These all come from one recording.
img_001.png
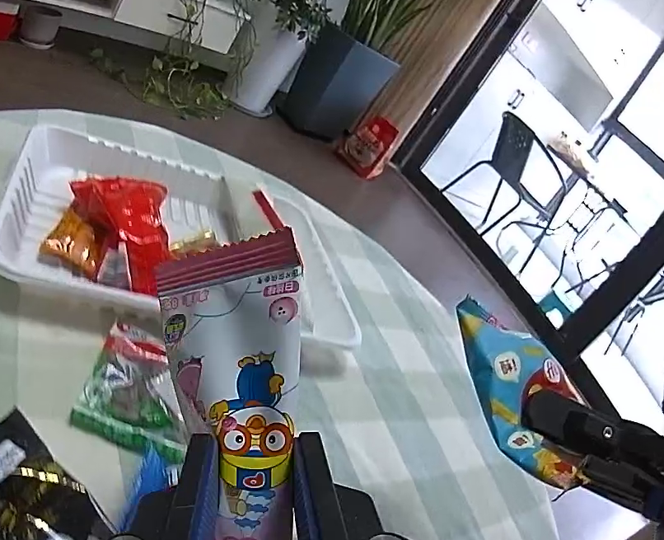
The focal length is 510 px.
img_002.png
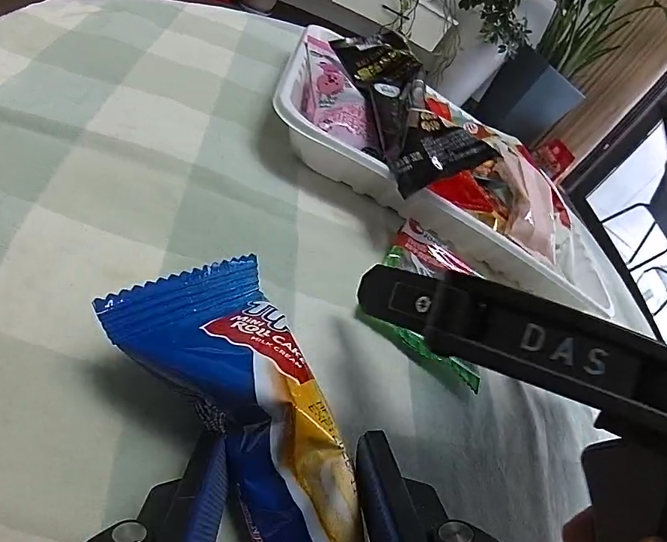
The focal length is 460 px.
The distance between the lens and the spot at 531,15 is 196 centimeters.
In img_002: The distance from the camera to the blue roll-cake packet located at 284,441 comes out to 10 centimeters.
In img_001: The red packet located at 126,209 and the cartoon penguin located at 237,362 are 24 centimeters apart.
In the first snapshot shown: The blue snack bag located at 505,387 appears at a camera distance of 21 centimeters.
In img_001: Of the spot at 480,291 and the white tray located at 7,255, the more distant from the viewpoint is the spot at 480,291.
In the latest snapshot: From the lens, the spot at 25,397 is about 10 centimeters away.
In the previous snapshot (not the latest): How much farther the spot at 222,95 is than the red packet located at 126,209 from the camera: 174 centimeters.
